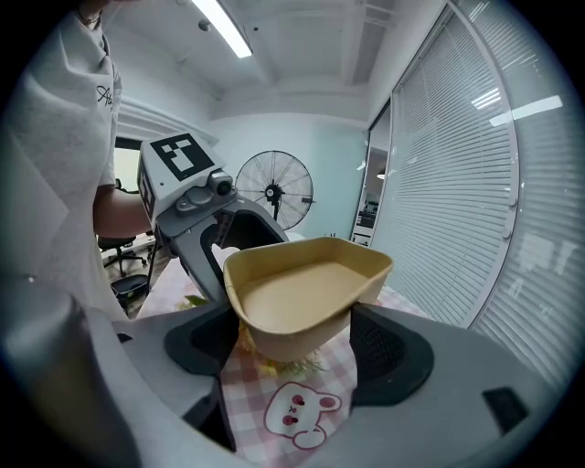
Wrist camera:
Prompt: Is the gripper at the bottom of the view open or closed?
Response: Partly open, gripping something

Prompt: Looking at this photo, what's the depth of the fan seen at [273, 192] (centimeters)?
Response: 129.3

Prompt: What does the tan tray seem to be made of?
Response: It seems to be made of plastic.

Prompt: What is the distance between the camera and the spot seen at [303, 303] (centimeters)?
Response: 10.8

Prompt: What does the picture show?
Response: A gripper holds a tan tray above a pink checked tablecloth in a white room, with another gripper device, a person, a large fan and window blinds around it.

